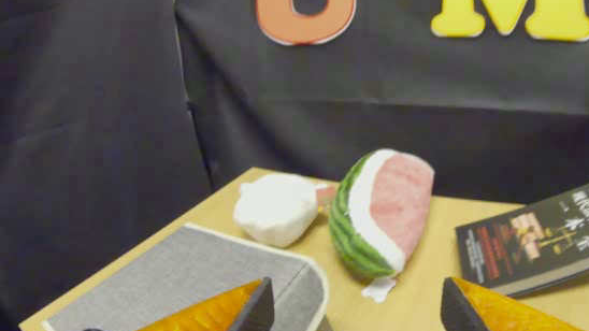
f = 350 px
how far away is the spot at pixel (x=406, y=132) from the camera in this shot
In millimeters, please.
775
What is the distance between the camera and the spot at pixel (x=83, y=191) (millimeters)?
896
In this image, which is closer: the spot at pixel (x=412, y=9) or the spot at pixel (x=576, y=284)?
spot at pixel (x=576, y=284)
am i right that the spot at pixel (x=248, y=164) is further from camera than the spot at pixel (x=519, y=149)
Yes.
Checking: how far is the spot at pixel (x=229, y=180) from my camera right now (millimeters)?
1171
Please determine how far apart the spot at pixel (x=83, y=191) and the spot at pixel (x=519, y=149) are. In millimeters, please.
1169
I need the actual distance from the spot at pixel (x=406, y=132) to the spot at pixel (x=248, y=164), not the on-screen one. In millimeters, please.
524
